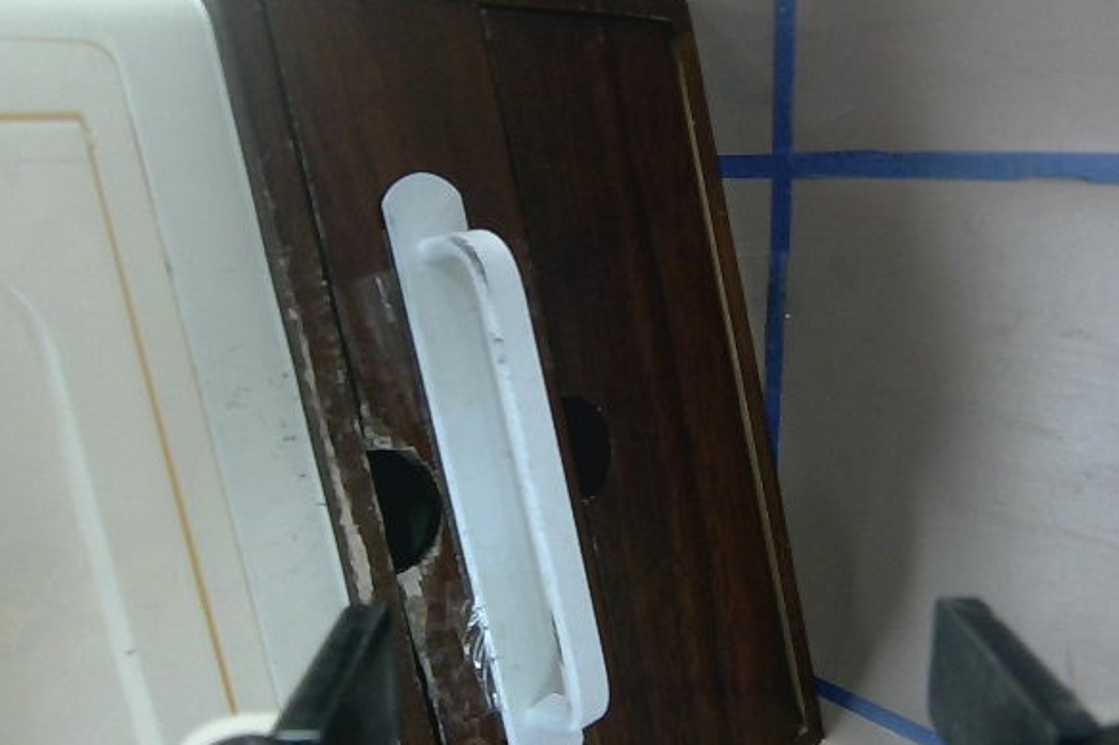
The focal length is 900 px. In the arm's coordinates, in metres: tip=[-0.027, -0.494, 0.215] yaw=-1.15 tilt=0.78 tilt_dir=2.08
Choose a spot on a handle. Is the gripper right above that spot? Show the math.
Handle: at (495, 516)
Where the gripper would land: (1085, 383)
Error right in the image ≈ -0.119 m
Error up in the image ≈ -0.032 m
Image right, in the arm's axes = (cos(yaw), sin(yaw)) = (cos(-1.15), sin(-1.15)) = (0.408, -0.913)
Image up, in the arm's axes = (-sin(yaw), cos(yaw)) = (0.913, 0.408)
Move = error right × image right + error up × image up = -0.119 × (0.408, -0.913) + (-0.032) × (0.913, 0.408) = (-0.078, 0.096) m
New position = tip + move = (-0.027, -0.494) + (-0.078, 0.096) = (-0.105, -0.398) m
Distance to move = √((-0.078)² + 0.096²) = 0.124 m
Lined up (within 0.02 m)? 0.124 ≥ 0.02, so no
